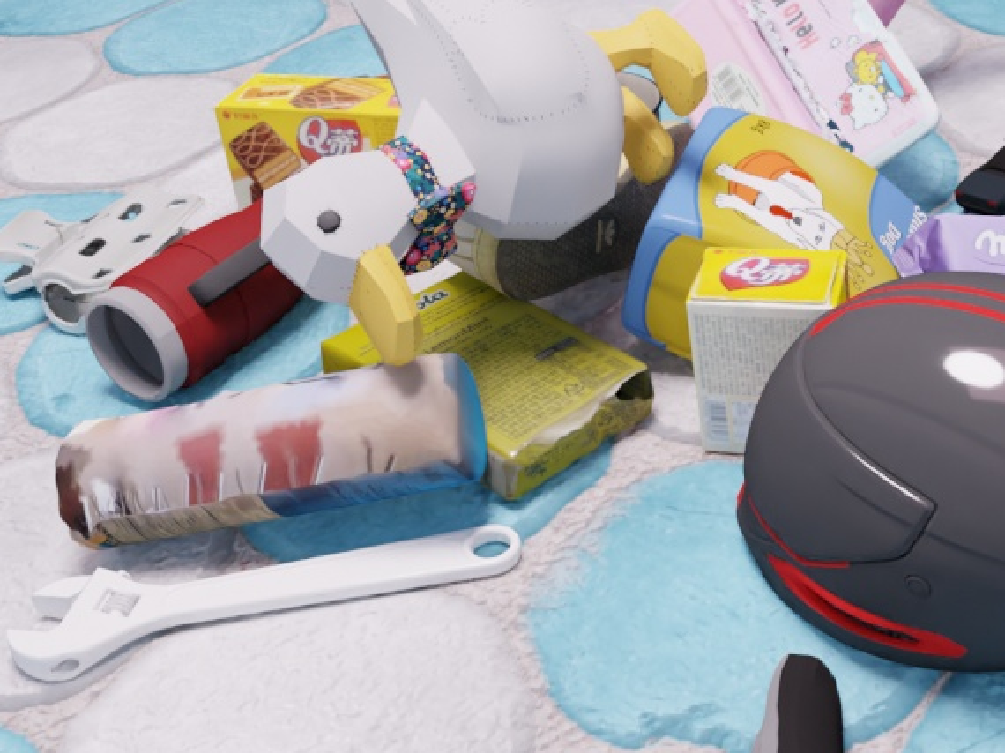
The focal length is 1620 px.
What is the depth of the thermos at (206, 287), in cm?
107.7
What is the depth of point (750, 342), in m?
0.88
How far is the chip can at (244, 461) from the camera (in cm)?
88.6
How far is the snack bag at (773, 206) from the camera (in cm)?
100.1
